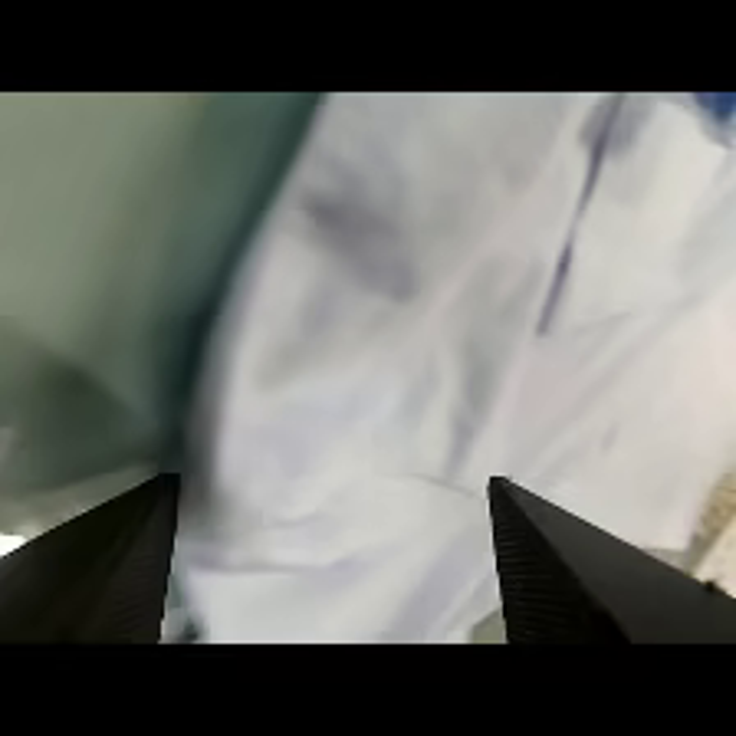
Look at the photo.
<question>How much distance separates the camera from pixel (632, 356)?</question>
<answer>Depth: 343 mm.</answer>
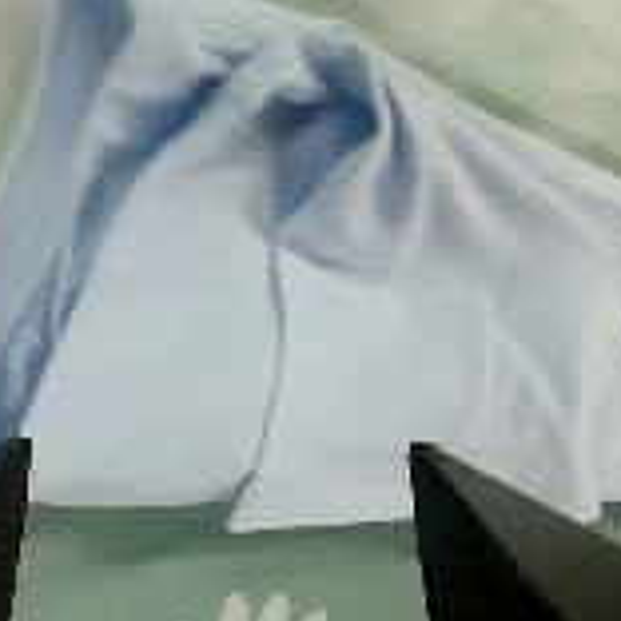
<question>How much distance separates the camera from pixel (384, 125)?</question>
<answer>Depth: 334 mm.</answer>
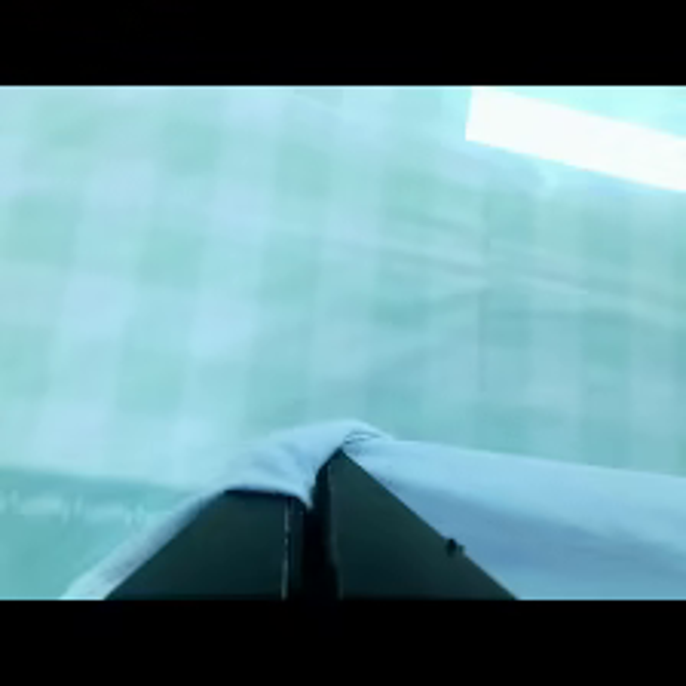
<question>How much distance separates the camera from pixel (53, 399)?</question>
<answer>Depth: 422 mm.</answer>
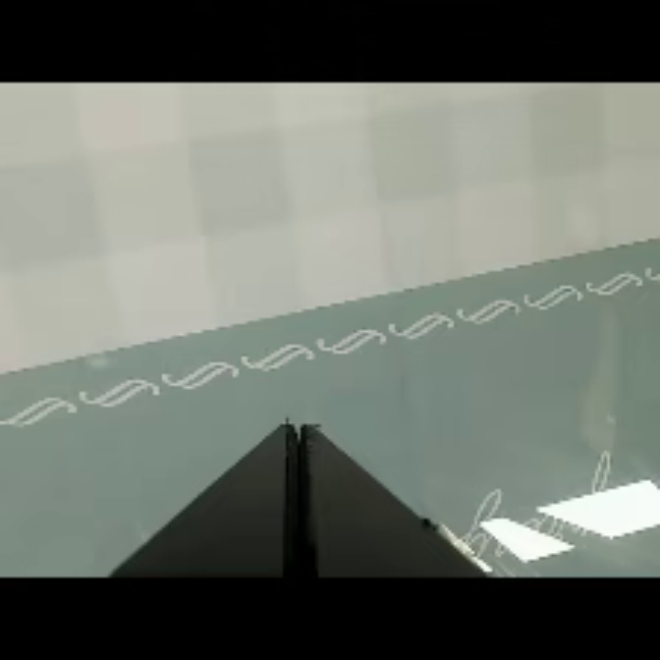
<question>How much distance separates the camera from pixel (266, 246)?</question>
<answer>Depth: 299 mm.</answer>
